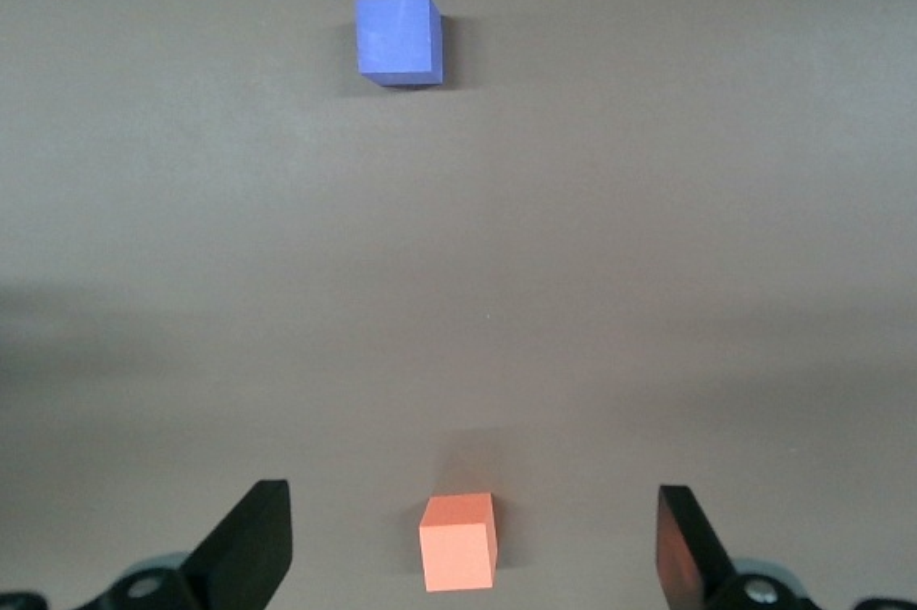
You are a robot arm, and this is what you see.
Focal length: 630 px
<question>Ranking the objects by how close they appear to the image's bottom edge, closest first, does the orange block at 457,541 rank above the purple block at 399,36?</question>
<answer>yes</answer>
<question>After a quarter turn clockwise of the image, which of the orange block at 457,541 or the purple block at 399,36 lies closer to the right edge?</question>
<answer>the purple block</answer>
